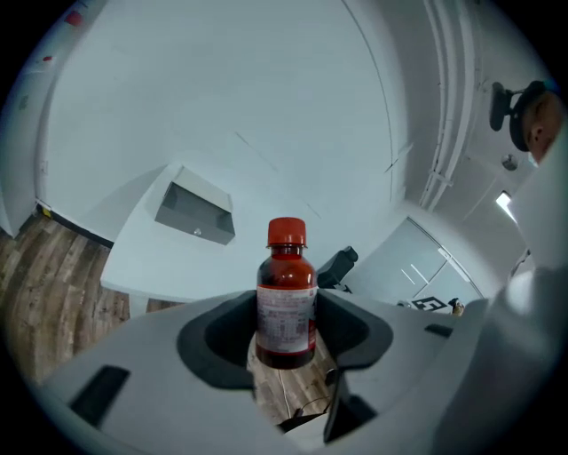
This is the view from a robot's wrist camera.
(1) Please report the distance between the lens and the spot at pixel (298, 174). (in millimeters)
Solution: 747
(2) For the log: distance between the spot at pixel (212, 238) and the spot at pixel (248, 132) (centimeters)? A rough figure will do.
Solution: 46
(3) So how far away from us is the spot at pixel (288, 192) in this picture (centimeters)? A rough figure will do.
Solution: 80
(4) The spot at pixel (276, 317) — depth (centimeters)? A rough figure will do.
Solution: 9
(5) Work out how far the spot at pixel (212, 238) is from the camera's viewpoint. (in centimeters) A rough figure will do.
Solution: 32
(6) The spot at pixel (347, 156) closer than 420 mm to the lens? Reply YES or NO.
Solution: NO
